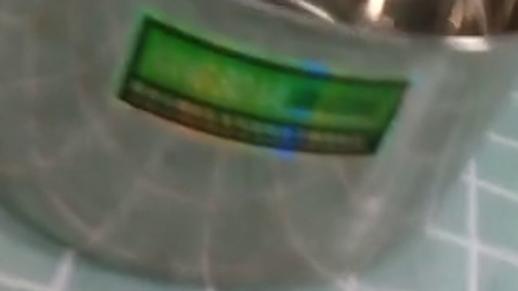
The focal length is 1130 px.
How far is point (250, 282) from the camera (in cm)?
39.2
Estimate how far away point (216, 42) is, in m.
0.320
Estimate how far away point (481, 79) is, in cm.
36.5
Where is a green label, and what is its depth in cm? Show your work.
Location: (289, 107)
Edge pixels: (127, 62), (385, 129)
Size in pixels = √((385 - 127)² + (129 - 62)²) = 267 px
Real size ≈ 8.2 cm
Distance from the camera = focal length · real size / size in pixels = 1130 · 8.2 / 267 = 34.7 cm
